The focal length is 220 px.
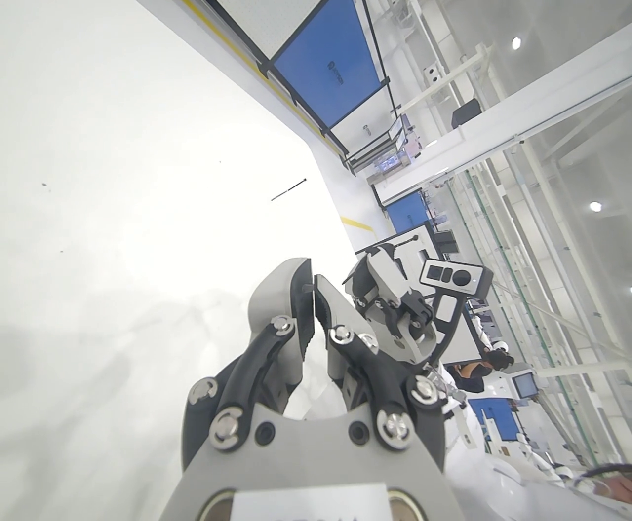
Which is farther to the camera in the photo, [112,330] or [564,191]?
[564,191]

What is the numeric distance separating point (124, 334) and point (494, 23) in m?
5.24

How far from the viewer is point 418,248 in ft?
2.91

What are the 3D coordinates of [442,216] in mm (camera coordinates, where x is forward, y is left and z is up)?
(3685, -2214, 853)

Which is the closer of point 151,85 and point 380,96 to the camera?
point 151,85

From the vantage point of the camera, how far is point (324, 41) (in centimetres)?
164.3

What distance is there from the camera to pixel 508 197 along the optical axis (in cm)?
349.0

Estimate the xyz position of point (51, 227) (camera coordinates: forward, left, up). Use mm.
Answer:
(145, 170, 27)

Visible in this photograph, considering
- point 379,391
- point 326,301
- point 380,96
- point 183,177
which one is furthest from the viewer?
point 380,96

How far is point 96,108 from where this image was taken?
0.19 meters

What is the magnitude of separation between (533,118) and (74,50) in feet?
10.95

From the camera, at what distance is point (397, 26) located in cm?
359.8

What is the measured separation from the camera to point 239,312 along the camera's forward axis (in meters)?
0.25

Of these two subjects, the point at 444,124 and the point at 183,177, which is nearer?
the point at 183,177

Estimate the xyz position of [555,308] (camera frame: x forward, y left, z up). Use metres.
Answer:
(3.487, -3.904, -0.643)

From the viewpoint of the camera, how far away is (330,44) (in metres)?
1.67

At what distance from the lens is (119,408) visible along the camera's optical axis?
144mm

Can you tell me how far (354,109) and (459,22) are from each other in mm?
3043

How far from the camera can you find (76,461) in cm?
12.3

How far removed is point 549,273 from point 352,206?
345.5 cm

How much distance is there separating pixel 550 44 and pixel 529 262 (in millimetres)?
2780

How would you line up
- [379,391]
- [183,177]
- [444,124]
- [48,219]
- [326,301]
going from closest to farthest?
1. [379,391]
2. [326,301]
3. [48,219]
4. [183,177]
5. [444,124]

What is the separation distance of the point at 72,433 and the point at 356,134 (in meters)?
3.17
